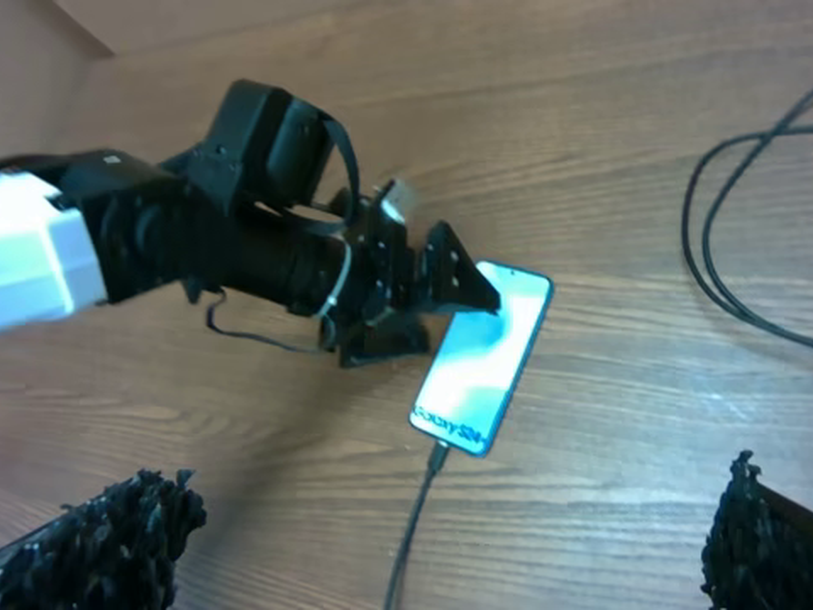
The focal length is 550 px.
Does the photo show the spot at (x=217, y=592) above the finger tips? No.
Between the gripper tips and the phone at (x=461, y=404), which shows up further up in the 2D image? The phone at (x=461, y=404).
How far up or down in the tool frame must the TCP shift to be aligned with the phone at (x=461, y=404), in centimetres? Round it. 20 centimetres down.
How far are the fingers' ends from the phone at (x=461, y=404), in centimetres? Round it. Approximately 37 centimetres.
